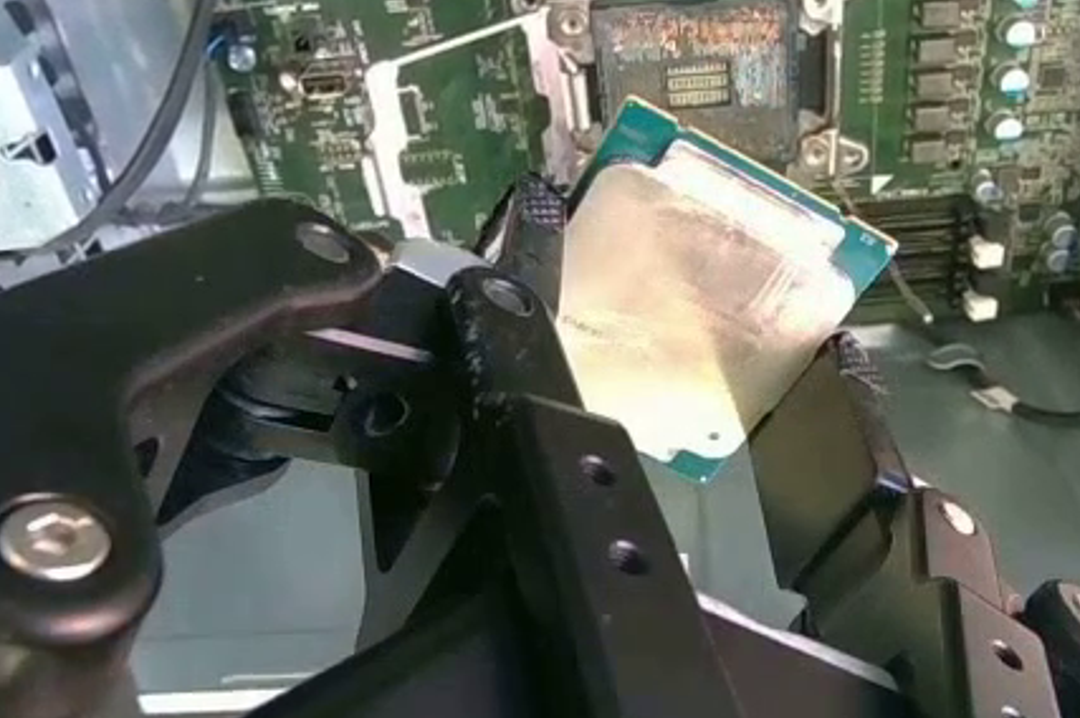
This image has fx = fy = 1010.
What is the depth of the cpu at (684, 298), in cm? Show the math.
True size ~ 4.1 cm
Edge pixels: (565, 230), (804, 366)
Apparent size = sqrt((804 - 565)**2 + (366 - 230)**2) = 275 px
Distance = focal length * true size / apparent size = 1010 * 4.1 / 275 = 15.1 cm
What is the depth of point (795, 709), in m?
0.08
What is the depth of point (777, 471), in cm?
14.6
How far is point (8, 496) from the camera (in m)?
0.06
